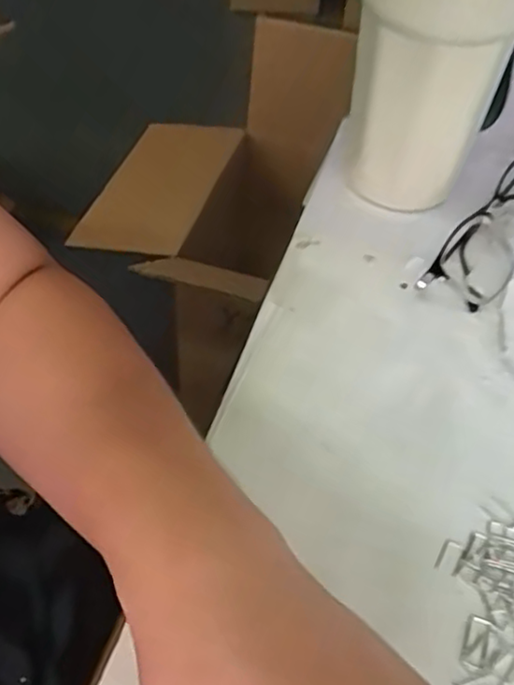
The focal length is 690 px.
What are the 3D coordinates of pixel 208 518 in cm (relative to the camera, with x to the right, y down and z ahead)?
(-1.5, 5.5, 21.0)

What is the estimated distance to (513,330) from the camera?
0.372 metres

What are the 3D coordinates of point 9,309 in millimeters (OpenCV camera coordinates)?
(-108, -13, 302)

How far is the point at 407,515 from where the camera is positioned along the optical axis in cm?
29.6

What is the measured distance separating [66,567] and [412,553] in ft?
0.739

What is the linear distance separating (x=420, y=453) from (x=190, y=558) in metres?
0.157

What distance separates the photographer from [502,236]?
40.2 cm

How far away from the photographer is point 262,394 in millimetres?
334

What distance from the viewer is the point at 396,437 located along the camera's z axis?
323 mm

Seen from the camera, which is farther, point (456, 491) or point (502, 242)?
point (502, 242)

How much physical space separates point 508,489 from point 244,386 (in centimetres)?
13.1

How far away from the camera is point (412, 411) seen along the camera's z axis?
335 mm

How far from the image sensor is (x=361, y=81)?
15.99 inches

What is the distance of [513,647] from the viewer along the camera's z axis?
0.262 metres

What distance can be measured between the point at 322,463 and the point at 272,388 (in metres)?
0.047

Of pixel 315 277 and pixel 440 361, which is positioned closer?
pixel 440 361

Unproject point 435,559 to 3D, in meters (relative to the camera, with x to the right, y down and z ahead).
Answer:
(0.076, 0.092, 0.285)

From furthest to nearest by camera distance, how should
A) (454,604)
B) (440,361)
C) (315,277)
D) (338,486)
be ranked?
(315,277), (440,361), (338,486), (454,604)

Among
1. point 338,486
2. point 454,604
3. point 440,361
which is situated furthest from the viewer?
point 440,361

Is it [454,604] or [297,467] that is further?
[297,467]

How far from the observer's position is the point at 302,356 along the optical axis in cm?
35.5

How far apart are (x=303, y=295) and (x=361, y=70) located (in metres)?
0.132

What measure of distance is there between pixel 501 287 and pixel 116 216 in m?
0.782
